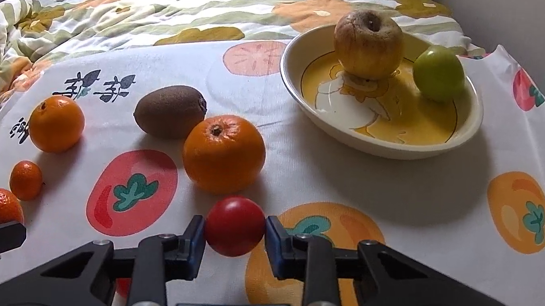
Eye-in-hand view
1. I'm trying to figure out which is smaller in real life, the small green fruit at <437, 71> or the red cherry tomato at <234, 226>. Which is it?
red cherry tomato
2. Where is the small green fruit at <437, 71> relative to the red cherry tomato at <234, 226> in the image, left or right?
right
3. The red cherry tomato at <234, 226> is the goal: which vertical direction on screen gets the kiwi there?
down
